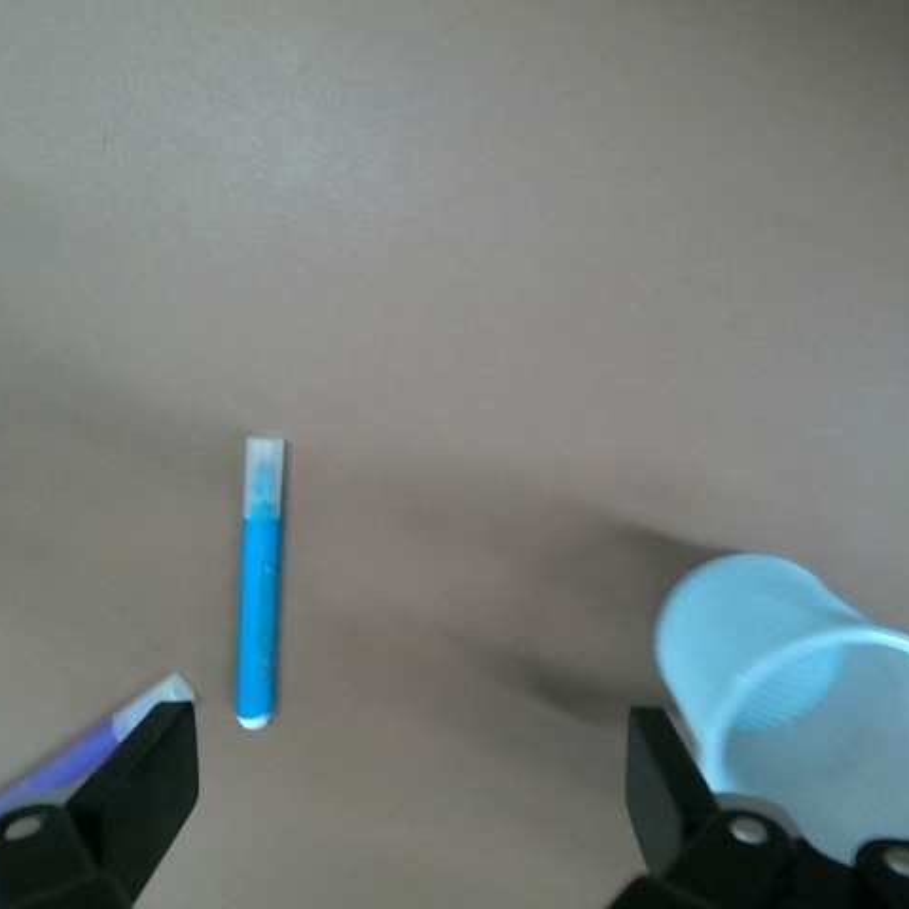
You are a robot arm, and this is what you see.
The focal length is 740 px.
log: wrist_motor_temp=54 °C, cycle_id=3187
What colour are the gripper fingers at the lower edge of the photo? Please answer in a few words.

They are black.

Is the gripper more to the left than the blue marker seen at (258, 584) is?

no

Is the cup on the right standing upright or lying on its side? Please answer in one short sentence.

The cup is lying on its side.

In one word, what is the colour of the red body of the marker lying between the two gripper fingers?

Blue

gap between jaw tips and the purple marker seen at (67, 769) in inches? Roughly is fine. Leave out the unit.

10

What is the forward (approach-axis) distance from the jaw tips to the blue marker seen at (258, 584) in inches? Roughly is fine. Leave out the unit.

6

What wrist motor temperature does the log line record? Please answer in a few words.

54 °C

On which side, left or right, of the fingers is the pale blue cup seen at (826, 699)?

right

